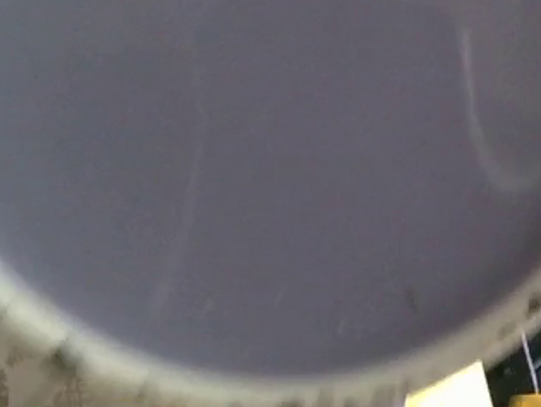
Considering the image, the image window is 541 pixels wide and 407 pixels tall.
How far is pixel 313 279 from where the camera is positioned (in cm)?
7.2

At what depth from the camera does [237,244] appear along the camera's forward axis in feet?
0.24

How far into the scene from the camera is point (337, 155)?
7.3 cm

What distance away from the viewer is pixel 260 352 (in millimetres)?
72

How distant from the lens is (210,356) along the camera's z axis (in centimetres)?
7.3

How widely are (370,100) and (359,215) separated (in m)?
0.01

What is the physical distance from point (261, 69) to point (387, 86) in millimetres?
14

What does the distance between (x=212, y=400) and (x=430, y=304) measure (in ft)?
0.08

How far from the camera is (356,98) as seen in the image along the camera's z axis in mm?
73

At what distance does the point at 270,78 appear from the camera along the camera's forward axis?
0.07 metres

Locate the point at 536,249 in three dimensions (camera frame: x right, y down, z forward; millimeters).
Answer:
(29, 5, 70)

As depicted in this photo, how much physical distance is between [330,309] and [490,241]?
0.02 metres

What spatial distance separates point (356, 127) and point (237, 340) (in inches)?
1.03

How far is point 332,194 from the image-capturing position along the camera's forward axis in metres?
0.07

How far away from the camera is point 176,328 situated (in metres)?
0.07

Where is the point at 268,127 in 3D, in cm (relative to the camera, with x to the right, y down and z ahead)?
(0.0, -0.8, 7.3)

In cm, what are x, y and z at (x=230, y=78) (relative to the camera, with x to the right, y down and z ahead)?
(-0.4, -1.4, 7.4)
